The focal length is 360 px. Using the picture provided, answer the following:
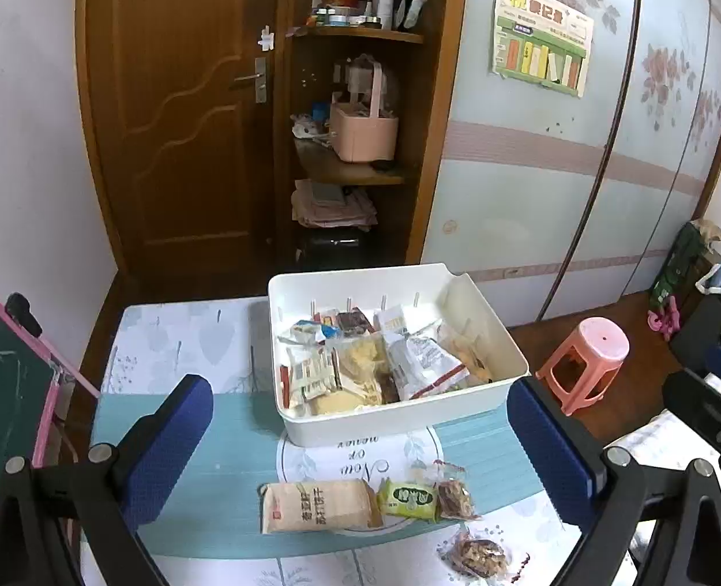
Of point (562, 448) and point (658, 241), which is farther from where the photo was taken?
point (658, 241)

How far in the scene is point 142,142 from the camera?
1.206 meters

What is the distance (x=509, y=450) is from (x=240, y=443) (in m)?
0.354

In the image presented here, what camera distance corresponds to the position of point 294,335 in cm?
54.3

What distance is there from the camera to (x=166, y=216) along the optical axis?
145.7cm

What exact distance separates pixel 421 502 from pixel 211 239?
1.559 meters

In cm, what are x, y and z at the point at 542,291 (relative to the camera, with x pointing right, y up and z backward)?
(83.0, 0.0, -147.2)

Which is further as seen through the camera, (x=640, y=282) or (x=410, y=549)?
(x=640, y=282)

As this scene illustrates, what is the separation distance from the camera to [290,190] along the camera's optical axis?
1.504 m

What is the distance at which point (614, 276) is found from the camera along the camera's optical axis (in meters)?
1.608

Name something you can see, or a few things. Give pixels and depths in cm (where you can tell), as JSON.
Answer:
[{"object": "white bin", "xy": [387, 427], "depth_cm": 41.2}, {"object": "tan cracker pack", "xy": [319, 506], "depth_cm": 33.8}, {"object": "pink stool", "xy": [586, 363]}, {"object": "clear-wrapped brown bar", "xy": [454, 498]}, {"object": "green packet", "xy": [408, 500], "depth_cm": 34.8}]

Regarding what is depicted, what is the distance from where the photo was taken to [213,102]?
1.202m

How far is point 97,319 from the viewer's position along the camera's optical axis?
125.2 cm

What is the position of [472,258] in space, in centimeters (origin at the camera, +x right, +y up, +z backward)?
(39.9, 12.2, -121.7)

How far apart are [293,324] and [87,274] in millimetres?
1241

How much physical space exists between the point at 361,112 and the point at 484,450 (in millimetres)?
965

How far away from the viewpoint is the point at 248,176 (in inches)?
57.09

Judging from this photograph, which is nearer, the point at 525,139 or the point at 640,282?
the point at 525,139
